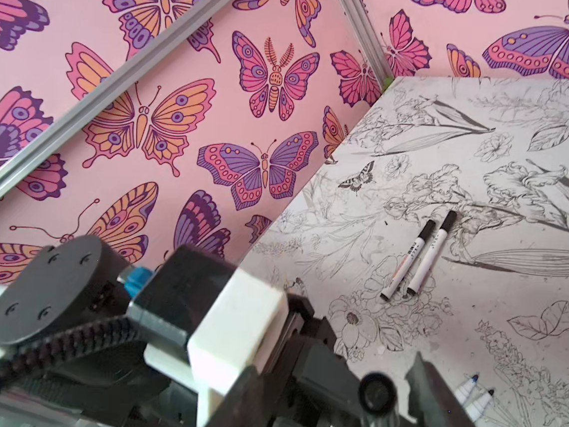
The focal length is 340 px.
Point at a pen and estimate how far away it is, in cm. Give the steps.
Pixel: (431, 224)
Endpoints: (383, 298), (433, 221)
Span in the image = √((433 - 383)² + (298 - 221)²) = 92 px
Physical span ≈ 13.5 cm
Depth = focal length · physical span / span in the image = 340 · 13.5 / 92 = 49.9 cm
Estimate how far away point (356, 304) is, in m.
0.512
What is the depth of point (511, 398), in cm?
34.5
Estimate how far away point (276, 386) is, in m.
0.163
